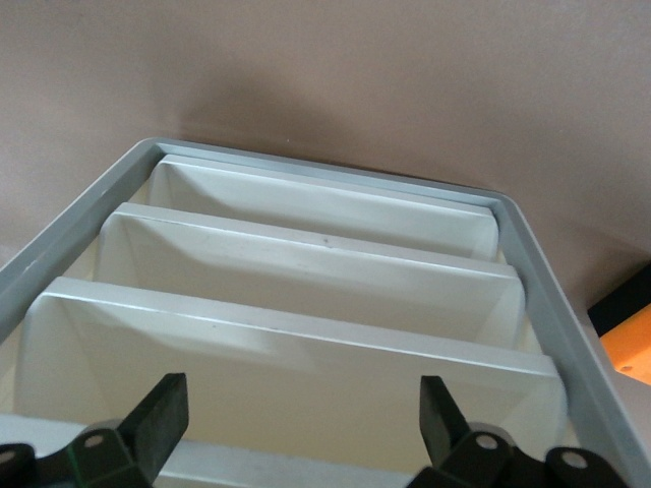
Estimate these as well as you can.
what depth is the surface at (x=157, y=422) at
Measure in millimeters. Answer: 124 millimeters
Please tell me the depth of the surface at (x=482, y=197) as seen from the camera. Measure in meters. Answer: 0.294 meters
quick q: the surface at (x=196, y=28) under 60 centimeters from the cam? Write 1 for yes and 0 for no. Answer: 1
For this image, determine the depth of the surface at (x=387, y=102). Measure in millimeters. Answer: 271 millimeters
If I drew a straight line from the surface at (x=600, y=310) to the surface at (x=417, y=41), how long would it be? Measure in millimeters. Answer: 283 millimeters
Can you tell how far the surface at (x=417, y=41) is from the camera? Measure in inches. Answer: 9.7 inches
